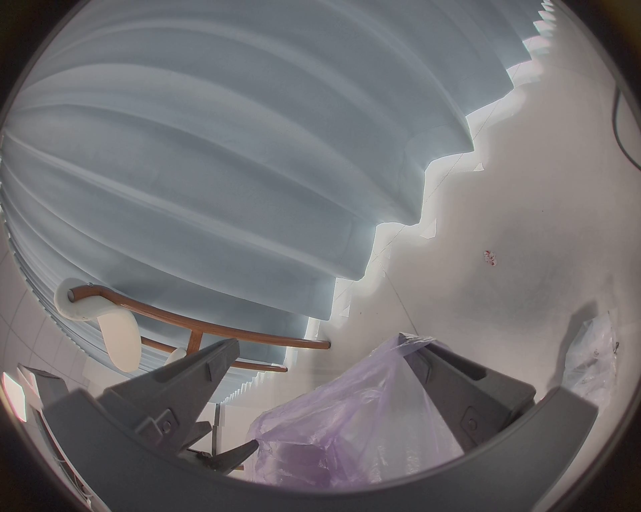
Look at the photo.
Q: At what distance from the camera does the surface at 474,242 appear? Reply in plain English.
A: Seen from the camera, the surface at 474,242 lies at a depth of 26.1 cm.
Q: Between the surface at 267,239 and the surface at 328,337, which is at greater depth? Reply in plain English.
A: Of the pair the surface at 267,239 and the surface at 328,337, the one farther out is the surface at 328,337.
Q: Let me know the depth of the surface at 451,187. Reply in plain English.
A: The camera is separated from the surface at 451,187 by 33.9 cm.
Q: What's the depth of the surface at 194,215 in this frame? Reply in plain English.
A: From the lens, the surface at 194,215 is about 27.9 cm away.
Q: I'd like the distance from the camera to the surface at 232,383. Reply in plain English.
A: Seen from the camera, the surface at 232,383 lies at a depth of 110.4 cm.
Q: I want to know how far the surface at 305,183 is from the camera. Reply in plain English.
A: The distance between the lens and the surface at 305,183 is 36.0 cm.
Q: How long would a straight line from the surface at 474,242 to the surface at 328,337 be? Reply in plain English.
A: Measured in 3D, the distance from the surface at 474,242 to the surface at 328,337 is 49.4 cm.
